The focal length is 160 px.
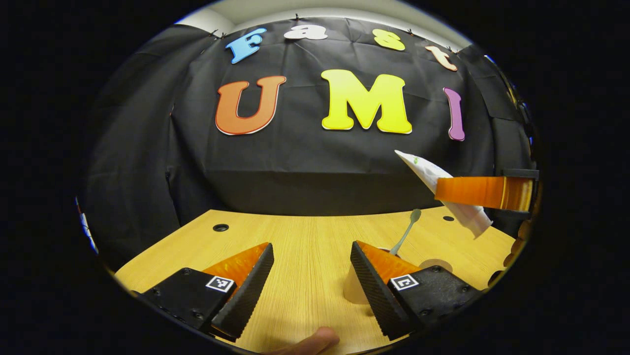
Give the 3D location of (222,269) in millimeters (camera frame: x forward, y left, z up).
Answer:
(84, 66, -72)

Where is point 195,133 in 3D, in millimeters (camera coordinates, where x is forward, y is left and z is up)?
(462, 465, 218)

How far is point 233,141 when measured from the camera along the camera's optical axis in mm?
489

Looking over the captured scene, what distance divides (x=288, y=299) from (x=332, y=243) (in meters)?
0.211

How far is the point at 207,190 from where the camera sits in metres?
0.528

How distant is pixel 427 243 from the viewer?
1.039 feet

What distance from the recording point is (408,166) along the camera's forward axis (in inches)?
19.54

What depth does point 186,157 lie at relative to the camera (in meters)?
0.484

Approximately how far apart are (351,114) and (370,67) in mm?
291

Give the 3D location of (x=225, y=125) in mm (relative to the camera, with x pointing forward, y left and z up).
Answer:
(482, 326, 238)

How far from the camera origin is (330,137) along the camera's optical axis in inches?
19.36

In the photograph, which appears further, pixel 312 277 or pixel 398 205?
pixel 398 205

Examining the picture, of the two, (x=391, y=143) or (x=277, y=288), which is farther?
(x=391, y=143)

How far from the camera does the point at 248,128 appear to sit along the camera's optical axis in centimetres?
48.8

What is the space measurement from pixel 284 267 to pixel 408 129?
24.46 inches

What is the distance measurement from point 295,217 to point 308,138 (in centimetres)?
30.2

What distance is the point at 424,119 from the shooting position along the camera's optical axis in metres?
0.470

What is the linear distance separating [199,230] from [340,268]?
40.1 centimetres

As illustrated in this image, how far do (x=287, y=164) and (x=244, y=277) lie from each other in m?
0.439

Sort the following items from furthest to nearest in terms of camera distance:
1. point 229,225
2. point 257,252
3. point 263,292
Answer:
point 229,225 > point 263,292 > point 257,252

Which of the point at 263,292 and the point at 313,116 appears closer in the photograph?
the point at 263,292

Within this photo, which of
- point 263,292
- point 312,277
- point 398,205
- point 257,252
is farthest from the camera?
point 398,205

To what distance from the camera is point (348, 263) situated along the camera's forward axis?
0.284 m
